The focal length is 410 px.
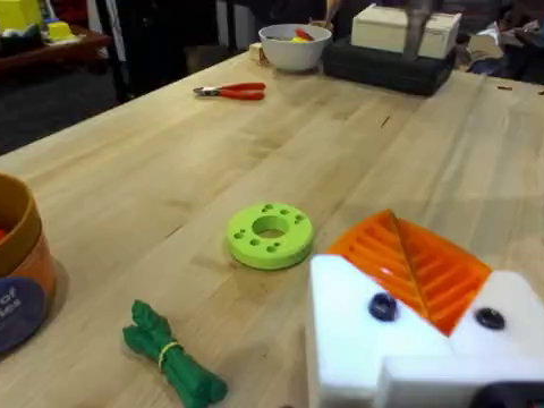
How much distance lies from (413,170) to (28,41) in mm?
1338

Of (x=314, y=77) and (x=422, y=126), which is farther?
(x=314, y=77)

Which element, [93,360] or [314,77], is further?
[314,77]

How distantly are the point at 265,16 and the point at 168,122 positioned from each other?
1021 mm

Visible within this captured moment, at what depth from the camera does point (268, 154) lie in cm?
58.9

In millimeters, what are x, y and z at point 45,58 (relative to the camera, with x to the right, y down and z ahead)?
(-731, -472, 1379)

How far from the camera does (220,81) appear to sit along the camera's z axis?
83.9 centimetres

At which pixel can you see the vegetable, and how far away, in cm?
[173, 362], 29.6 cm

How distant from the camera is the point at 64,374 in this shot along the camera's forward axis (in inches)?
12.45

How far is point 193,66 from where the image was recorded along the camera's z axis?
8.149ft

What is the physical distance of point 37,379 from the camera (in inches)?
12.36

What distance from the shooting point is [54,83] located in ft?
11.373

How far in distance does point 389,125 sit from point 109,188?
43.5cm

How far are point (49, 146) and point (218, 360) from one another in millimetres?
453

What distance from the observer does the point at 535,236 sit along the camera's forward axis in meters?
0.441

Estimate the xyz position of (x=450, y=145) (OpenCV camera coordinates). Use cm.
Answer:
(27.0, -8.8, 61.2)

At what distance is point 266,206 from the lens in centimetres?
45.3
